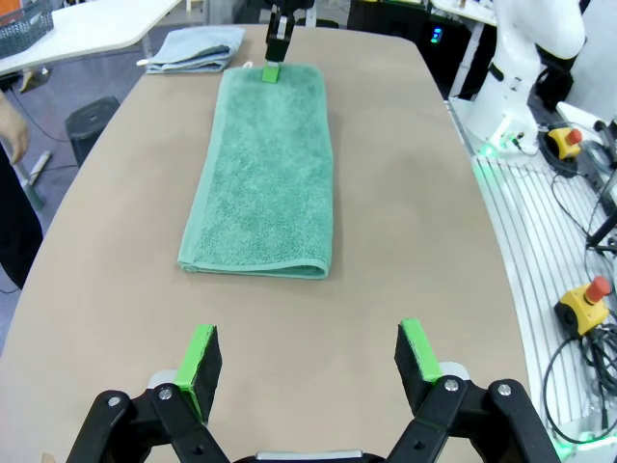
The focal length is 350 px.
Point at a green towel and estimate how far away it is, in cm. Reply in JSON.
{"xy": [260, 221], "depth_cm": 39.6}
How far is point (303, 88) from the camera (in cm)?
50.9
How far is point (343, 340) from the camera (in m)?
0.330
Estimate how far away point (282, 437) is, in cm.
27.2
